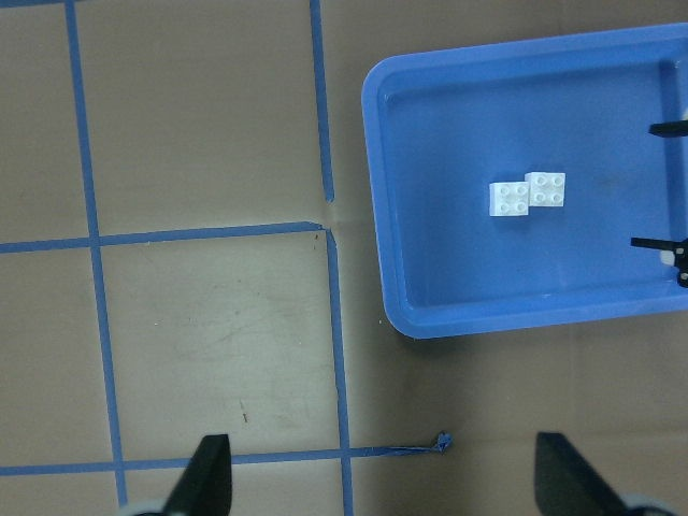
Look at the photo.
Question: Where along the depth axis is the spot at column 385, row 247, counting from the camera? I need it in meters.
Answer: 0.47

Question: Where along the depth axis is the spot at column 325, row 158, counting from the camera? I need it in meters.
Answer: 0.50

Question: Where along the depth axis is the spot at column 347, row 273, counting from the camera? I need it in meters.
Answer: 0.51

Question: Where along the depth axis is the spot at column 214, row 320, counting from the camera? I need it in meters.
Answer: 0.51

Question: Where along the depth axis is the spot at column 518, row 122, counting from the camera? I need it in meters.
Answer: 0.49

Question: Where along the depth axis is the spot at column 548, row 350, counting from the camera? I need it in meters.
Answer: 0.51

